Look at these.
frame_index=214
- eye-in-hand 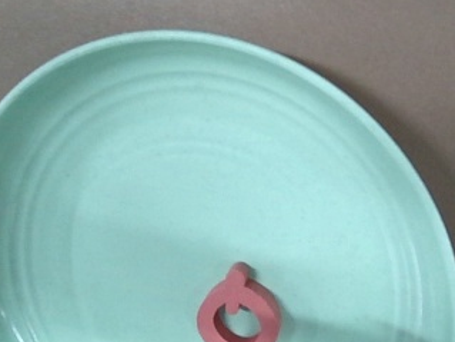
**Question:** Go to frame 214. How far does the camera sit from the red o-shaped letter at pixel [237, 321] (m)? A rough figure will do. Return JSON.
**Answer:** {"result_m": 0.22}

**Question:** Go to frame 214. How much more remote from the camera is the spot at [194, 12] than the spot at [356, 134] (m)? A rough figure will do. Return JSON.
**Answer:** {"result_m": 0.03}

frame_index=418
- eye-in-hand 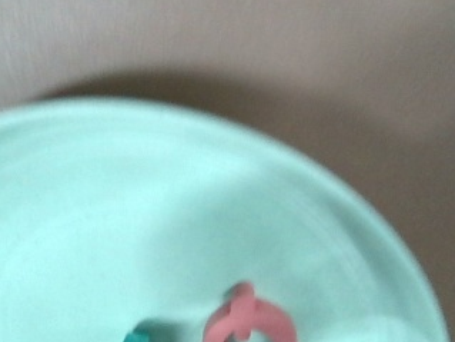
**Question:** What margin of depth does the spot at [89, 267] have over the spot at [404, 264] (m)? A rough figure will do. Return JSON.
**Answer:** {"result_m": 0.04}

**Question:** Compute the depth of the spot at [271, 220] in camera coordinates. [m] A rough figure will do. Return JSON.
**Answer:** {"result_m": 0.17}

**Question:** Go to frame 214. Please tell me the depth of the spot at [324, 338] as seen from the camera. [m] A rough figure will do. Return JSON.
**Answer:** {"result_m": 0.21}

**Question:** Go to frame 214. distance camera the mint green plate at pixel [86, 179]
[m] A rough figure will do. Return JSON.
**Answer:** {"result_m": 0.23}

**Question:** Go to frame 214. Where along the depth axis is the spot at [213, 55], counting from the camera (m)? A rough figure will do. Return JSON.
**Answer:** {"result_m": 0.18}

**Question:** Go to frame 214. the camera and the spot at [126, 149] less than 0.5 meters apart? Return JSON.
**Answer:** {"result": true}

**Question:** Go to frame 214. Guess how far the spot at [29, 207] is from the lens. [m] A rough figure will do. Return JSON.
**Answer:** {"result_m": 0.23}

